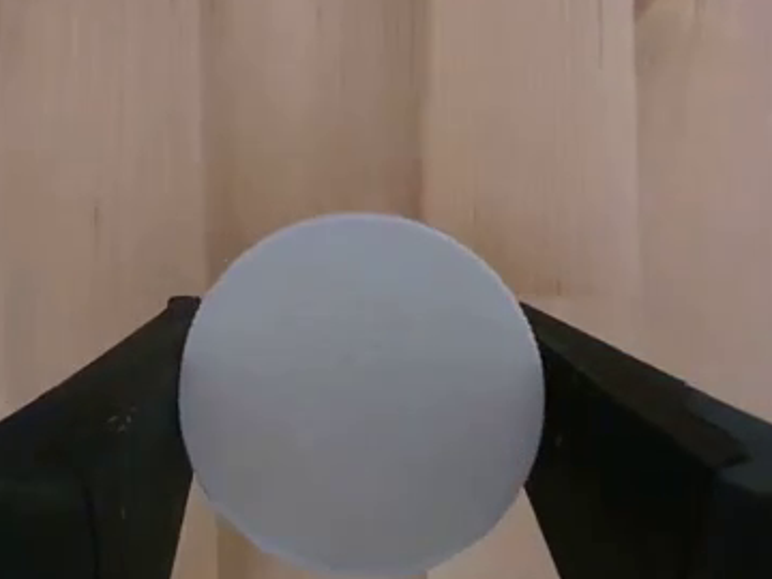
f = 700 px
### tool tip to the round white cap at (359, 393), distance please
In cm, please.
2.6 centimeters.

